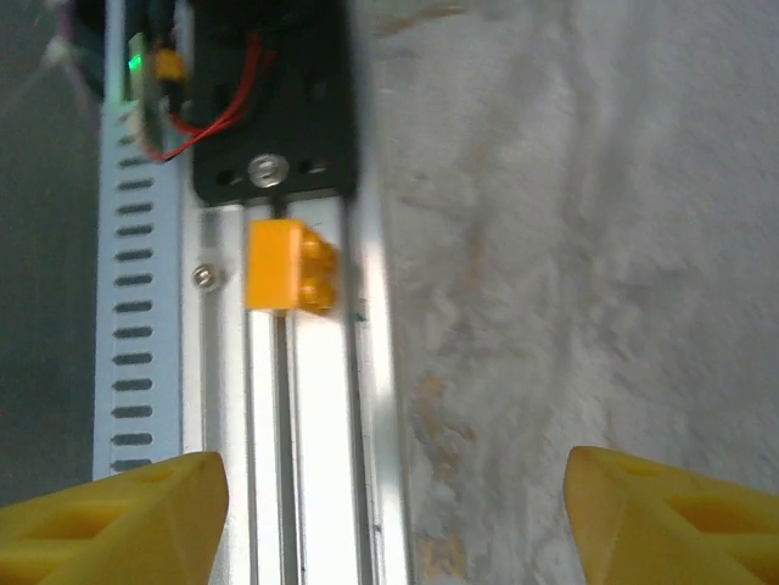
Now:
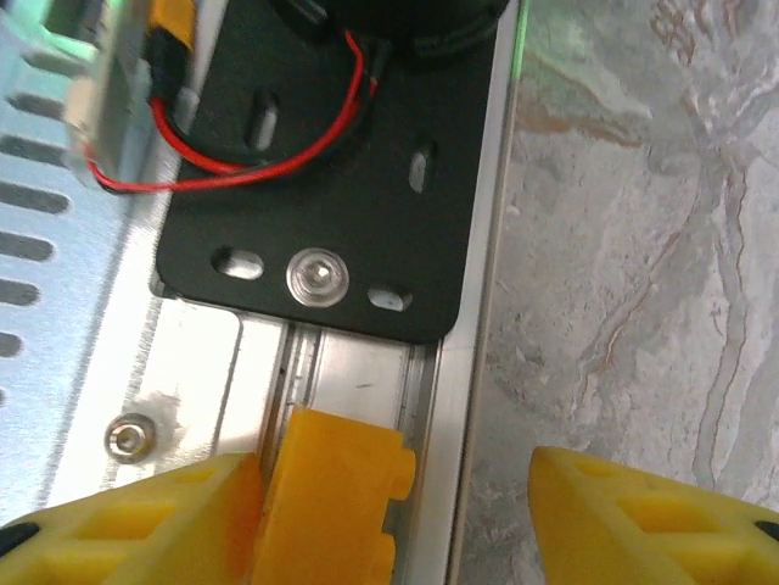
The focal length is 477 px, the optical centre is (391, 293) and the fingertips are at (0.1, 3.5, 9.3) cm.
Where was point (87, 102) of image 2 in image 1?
[136, 123]
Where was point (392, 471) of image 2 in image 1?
[300, 242]
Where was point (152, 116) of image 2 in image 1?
[170, 119]
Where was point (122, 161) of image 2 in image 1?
[167, 148]
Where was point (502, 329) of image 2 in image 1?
[395, 166]
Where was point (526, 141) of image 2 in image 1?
[386, 43]
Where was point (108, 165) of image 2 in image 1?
[157, 151]
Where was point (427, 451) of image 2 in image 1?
[364, 249]
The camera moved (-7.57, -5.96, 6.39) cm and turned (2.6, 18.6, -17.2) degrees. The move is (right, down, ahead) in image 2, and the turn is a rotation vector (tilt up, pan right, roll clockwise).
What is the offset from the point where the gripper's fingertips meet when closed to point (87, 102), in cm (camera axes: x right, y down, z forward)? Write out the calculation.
In image 1: (136, 123)
Lens distortion: small
Corrected for the turn = (136, 123) rotated by (-2.6, -18.6, 17.2) degrees = (-20, -1)
Shift in x = -20 - 87 = -107 px
Pixels from centre = -20 - 391 = -411 px
Depth = (focal length * move right - pixels from centre * move ahead) / shift = (477 * (-7.57) - (-411) * 6.39) / (-107) = (-3610.89 - (-2626.29)) / (-107) = -984.6 / (-107) = 9.2 cm
Right of the camera = (x - centre x) * depth / focal length = (87 - 391) * 9.2 / 477 = -5.9 cm
Down from the camera = (y - centre y) * depth / focal length = (102 - 293) * 9.2 / 477 = -3.7 cm
From the fingertips = (right, down, depth) - fingertips = (-5.9, -3.7, 9.2) - (0.1, 3.5, 9.3) = (-6.0, -7.2, -0.1) cm
Would closing now pinch that exact spot? no
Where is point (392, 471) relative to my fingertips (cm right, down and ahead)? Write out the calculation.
In image 1: (300, 242)
Lens distortion: small
Corrected for the turn = (300, 242) rotated by (-2.6, -18.6, 17.2) degrees = (145, 207)
Shift in y = 207 - 471 = -264 px
Pixels from centre = 207 - 293 = -86 px
Depth = (focal length * move down - pixels from centre * move ahead) / shift = (477 * (-5.96) - (-86) * 6.39) / (-264) = (-2842.92 - (-549.54)) / (-264) = -2293.38 / (-264) = 8.7 cm
Right of the camera = (x - centre x) * depth / focal length = (392 - 391) * 8.7 / 477 = 0.0 cm
Down from the camera = (y - centre y) * depth / focal length = (471 - 293) * 8.7 / 477 = 3.2 cm
From the fingertips = (right, down, depth) - fingertips = (0.0, 3.2, 8.7) - (0.1, 3.5, 9.3) = (-0.1, -0.3, -0.6) cm
Would closing now pinch that exact spot? yes
